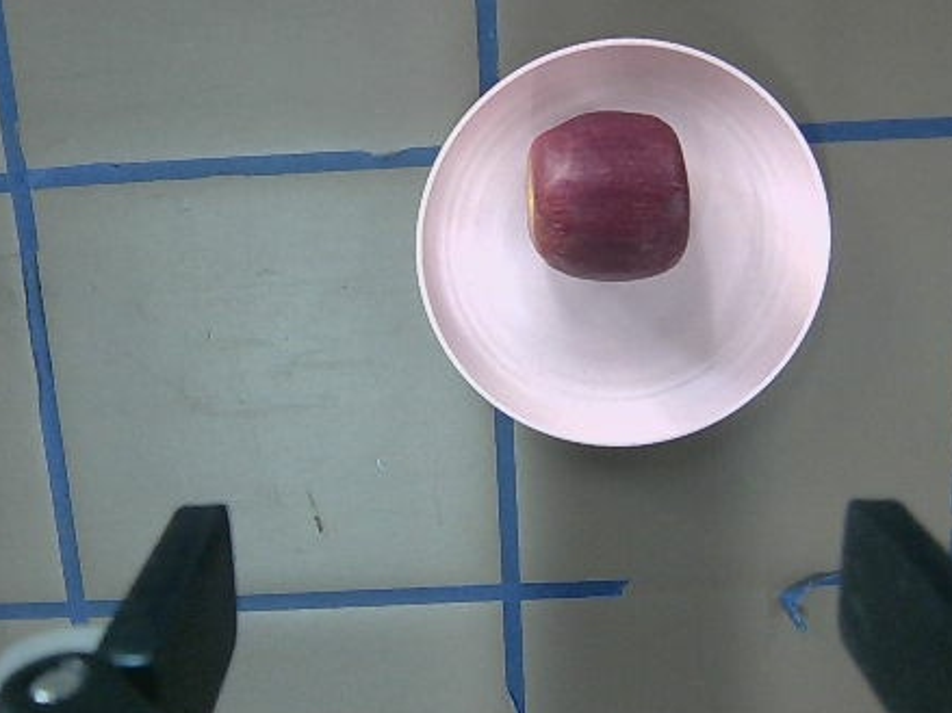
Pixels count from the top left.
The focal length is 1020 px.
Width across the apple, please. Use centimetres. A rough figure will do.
7 centimetres
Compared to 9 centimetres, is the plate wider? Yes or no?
yes
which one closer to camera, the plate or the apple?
the apple
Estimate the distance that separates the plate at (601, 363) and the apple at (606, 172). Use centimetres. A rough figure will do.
13 centimetres
